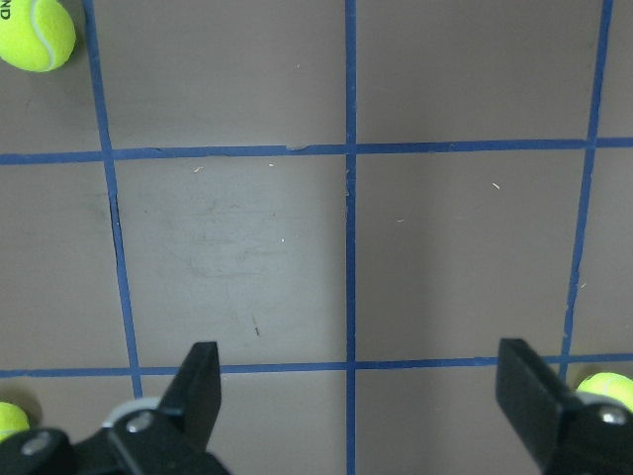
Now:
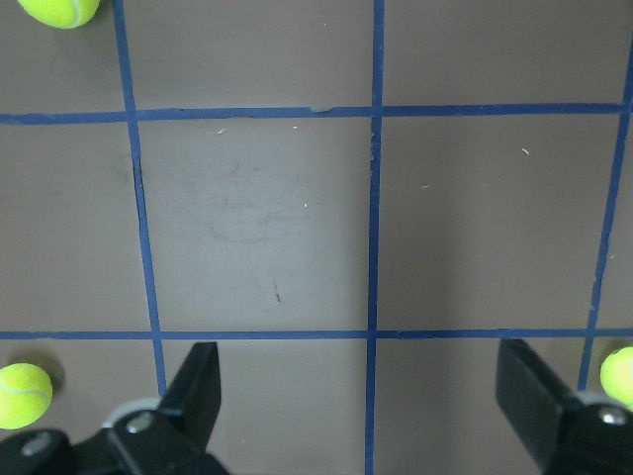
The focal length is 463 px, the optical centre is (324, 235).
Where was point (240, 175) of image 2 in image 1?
[217, 212]
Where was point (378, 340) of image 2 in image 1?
[357, 371]
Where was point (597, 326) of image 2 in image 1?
[571, 352]
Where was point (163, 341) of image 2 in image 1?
[142, 377]
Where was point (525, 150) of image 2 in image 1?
[496, 185]
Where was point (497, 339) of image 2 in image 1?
[474, 367]
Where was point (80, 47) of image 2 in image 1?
[55, 88]
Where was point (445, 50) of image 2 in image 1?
[416, 90]
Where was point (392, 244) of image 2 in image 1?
[369, 277]
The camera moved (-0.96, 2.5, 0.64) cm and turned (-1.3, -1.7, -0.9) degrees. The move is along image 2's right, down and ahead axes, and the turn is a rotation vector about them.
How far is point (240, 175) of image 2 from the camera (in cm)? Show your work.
Match in image 1: (217, 212)
Lens distortion: small
With the camera's turn undone = (217, 212) rotated by (1.3, 1.7, 0.9) degrees = (232, 200)
Disparity in y = 200 - 175 = 25 px
Pixels from centre = 200 - 235 = -35 px
Depth = (focal length × move down - pixels from centre × move ahead) / disparity = (463 × 2.5 - (-35) × 0.64) / 25 = (1157.5 - (-22.4)) / 25 = 1179.9 / 25 = 47.2 cm
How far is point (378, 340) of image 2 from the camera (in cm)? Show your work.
Match in image 1: (357, 371)
Lens distortion: small
With the camera's turn undone = (357, 371) rotated by (1.3, 1.7, 0.9) degrees = (369, 361)
Disparity in y = 361 - 340 = 21 px
Pixels from centre = 361 - 235 = 126 px
Depth = (focal length × move down - pixels from centre × move ahead) / disparity = (463 × 2.5 - 126 × 0.64) / 21 = (1157.5 - 80.64) / 21 = 1076.86 / 21 = 51.3 cm
